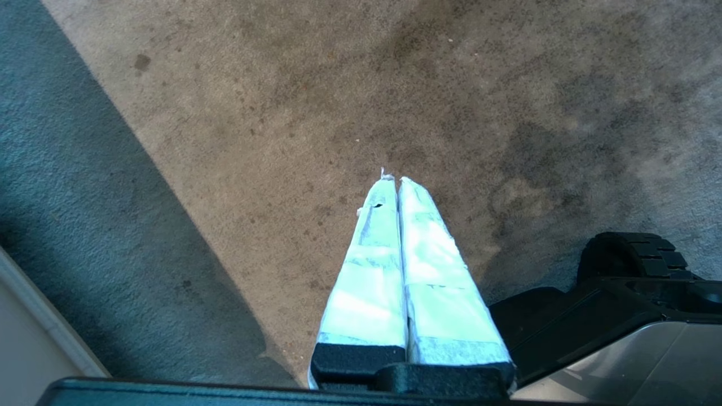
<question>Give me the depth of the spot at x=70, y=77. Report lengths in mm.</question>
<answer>Roughly 493 millimetres</answer>
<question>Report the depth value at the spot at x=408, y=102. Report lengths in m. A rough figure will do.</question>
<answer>Roughly 0.49 metres</answer>
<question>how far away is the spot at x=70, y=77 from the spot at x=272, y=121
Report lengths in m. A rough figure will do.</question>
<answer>Roughly 0.28 metres</answer>
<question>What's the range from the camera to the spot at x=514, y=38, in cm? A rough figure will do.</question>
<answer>Roughly 46 centimetres</answer>
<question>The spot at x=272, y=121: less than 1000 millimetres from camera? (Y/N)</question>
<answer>Y</answer>
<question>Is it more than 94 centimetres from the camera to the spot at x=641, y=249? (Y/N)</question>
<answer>N</answer>
